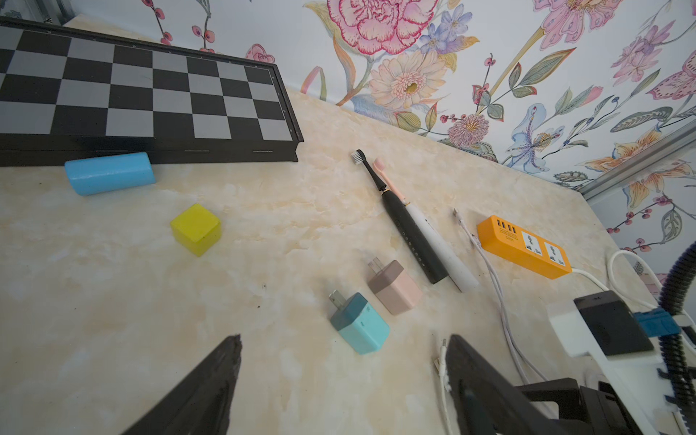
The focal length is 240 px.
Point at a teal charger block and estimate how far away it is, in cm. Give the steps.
Position in the image: (359, 323)
Endpoints: (345, 340), (377, 312)
Size in the image = √((377 - 345)² + (340 - 312)²) = 43 px
Physical size ≈ 4.1 cm
Distance from the camera = focal length · physical size / size in the image = 240 · 4.1 / 43 = 22.9 cm
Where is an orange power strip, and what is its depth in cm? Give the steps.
Position in the image: (511, 242)
Endpoints: (477, 226), (571, 270)
Size in the image = √((571 - 477)² + (270 - 226)²) = 104 px
Physical size ≈ 16.6 cm
Distance from the camera = focal length · physical size / size in the image = 240 · 16.6 / 104 = 38.3 cm
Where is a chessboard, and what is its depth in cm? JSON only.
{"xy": [98, 94], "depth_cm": 24.2}
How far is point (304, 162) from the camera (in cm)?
34.9
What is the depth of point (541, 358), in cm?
32.3
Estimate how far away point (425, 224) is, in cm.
34.4
